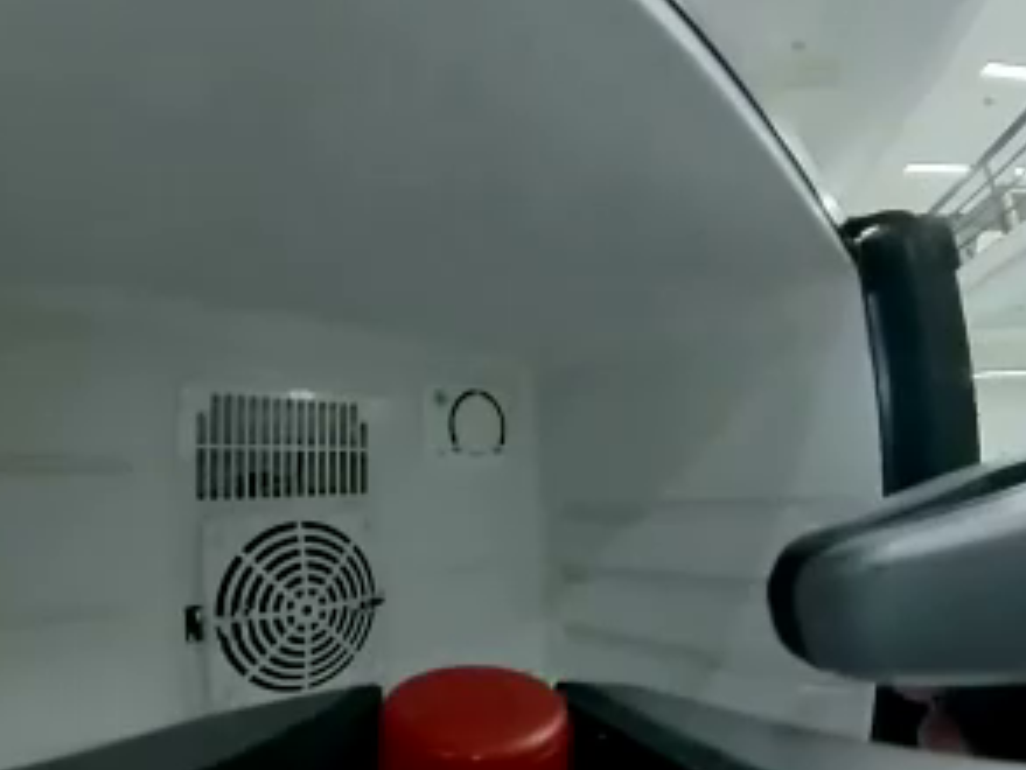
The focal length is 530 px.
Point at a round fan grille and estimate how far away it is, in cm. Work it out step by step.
Pixel: (292, 614)
Opposite edges: (234, 668), (355, 547)
Apparent size = √((355 − 234)² + (668 − 547)²) = 171 px
Actual size ≈ 7.9 cm
Distance = focal length × actual size / apparent size = 530 × 7.9 / 171 = 24.5 cm
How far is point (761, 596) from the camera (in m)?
0.240
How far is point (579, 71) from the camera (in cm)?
10.2
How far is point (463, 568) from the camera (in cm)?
30.5
